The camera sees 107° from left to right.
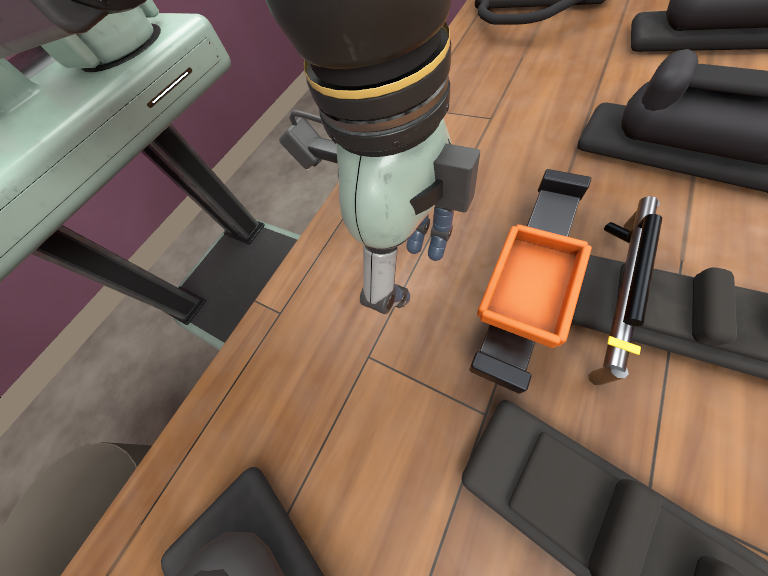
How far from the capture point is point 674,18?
0.456 meters

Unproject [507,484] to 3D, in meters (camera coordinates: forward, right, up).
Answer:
(0.249, 0.107, -0.171)

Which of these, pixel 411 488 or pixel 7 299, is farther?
pixel 7 299

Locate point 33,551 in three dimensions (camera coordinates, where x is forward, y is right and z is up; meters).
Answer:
(0.717, -0.879, -0.661)

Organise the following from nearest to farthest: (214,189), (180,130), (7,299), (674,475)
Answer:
(674,475)
(214,189)
(7,299)
(180,130)

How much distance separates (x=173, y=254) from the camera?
1.505 metres

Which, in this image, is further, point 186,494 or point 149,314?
point 149,314

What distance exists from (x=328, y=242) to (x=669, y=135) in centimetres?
45.8

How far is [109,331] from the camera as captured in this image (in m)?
1.352

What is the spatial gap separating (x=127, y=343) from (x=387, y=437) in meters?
1.546

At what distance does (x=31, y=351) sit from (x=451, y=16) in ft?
9.028

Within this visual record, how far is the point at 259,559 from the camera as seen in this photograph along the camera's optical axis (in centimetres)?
22.3

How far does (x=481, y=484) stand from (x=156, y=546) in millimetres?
334

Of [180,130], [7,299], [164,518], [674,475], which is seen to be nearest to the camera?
[674,475]

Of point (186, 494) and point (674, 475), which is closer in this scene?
point (674, 475)

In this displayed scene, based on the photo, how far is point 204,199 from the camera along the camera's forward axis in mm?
900

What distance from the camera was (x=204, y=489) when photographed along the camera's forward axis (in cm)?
30.9

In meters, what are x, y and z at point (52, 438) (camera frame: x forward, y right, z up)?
(1.160, -1.344, -0.610)

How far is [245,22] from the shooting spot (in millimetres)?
1657

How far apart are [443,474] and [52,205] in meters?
0.640

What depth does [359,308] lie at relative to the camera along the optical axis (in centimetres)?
37.1

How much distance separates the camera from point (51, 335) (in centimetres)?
137.5

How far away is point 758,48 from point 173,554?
3.314 feet
